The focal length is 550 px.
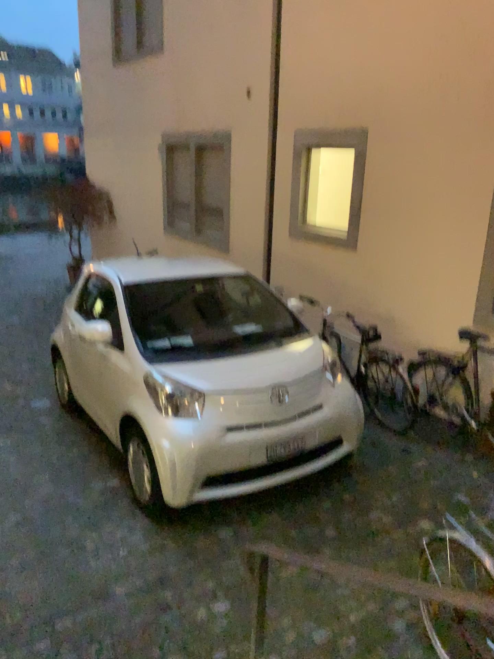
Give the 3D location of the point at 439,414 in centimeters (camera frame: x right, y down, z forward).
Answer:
(165, 78, 463)

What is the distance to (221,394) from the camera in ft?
11.3

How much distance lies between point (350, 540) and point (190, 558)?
96 cm

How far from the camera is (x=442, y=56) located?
434 centimetres

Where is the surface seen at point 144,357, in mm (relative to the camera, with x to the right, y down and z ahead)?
(-689, 241, 3688)

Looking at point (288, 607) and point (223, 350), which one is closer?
point (288, 607)

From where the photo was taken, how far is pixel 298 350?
395cm

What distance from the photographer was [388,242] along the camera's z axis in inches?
196

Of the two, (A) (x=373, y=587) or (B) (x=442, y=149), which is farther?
(B) (x=442, y=149)

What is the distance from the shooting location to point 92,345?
3795mm

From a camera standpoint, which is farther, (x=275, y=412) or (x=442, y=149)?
(x=442, y=149)

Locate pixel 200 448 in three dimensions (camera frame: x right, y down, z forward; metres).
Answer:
(-0.27, 0.76, 3.31)

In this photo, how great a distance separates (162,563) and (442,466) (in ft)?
7.43

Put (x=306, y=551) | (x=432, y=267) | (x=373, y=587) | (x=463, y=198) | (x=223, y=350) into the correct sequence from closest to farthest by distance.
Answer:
(x=373, y=587) < (x=306, y=551) < (x=223, y=350) < (x=463, y=198) < (x=432, y=267)

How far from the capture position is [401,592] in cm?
251

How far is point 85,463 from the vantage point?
418 cm

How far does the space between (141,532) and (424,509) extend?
188cm

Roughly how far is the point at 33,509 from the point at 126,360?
3.79 feet

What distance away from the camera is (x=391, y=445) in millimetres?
4500

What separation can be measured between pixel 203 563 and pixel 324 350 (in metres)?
1.80

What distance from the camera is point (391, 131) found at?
4.90 meters

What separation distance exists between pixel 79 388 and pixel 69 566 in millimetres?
1653

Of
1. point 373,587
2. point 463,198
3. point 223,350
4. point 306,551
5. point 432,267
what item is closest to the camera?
point 373,587
